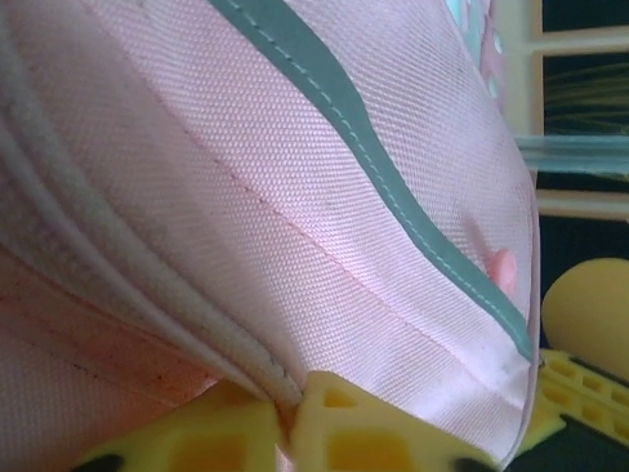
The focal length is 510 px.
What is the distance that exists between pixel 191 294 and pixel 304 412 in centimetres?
2.4

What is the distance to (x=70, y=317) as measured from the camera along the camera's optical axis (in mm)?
75

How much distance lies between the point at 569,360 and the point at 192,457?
20.2 centimetres

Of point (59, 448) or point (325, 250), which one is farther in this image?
point (325, 250)

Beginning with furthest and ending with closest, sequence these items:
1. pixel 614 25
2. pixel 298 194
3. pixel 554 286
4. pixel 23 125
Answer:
pixel 554 286 → pixel 614 25 → pixel 298 194 → pixel 23 125

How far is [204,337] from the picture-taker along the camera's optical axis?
3.05 inches

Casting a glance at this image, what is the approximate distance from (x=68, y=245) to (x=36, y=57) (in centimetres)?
2.5

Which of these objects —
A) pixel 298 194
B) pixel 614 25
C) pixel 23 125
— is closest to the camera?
pixel 23 125

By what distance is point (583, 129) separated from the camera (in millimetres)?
802

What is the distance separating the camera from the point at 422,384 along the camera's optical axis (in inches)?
5.39

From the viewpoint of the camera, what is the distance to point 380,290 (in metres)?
0.125

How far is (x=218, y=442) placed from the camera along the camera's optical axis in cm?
7.2

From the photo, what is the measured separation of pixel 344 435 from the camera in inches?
2.86

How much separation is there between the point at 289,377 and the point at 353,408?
0.012 meters

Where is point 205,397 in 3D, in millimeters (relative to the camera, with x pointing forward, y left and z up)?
(81, 17, -26)

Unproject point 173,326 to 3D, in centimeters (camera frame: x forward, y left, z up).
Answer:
(7.6, 2.1, -1.4)

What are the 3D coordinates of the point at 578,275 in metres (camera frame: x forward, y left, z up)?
(0.796, -0.397, -0.058)

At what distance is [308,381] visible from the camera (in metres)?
0.088

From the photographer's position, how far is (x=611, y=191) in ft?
2.682

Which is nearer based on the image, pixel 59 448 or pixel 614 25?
pixel 59 448

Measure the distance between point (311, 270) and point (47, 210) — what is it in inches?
2.14

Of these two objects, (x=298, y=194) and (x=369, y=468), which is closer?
(x=369, y=468)
